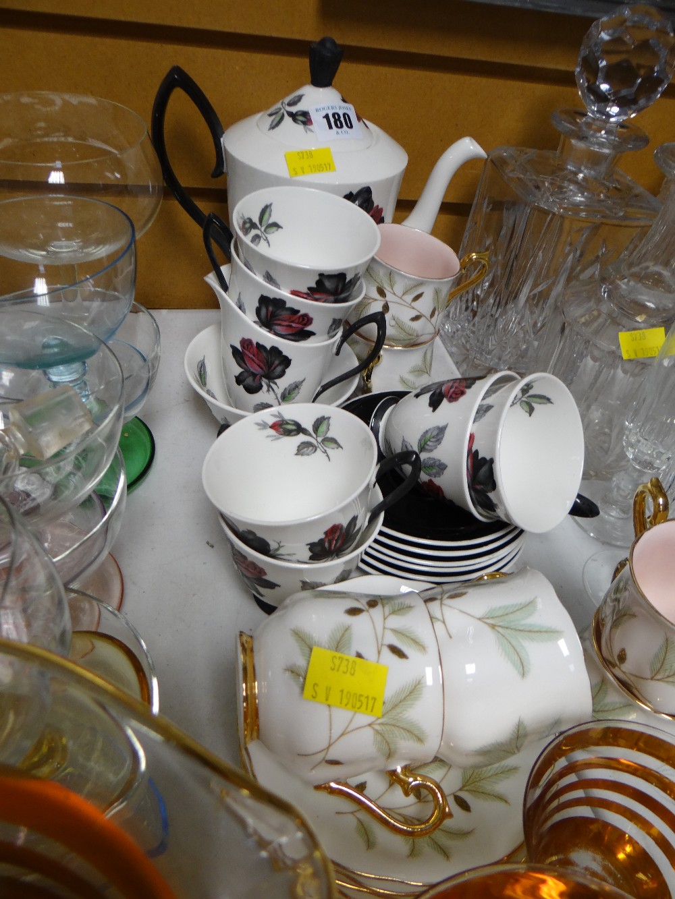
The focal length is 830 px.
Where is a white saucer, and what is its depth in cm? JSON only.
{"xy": [393, 852], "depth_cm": 34.1}
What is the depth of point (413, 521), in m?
0.434
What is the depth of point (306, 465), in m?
0.460
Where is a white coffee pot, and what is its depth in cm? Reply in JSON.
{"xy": [308, 146], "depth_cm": 48.1}
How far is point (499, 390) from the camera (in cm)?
42.4
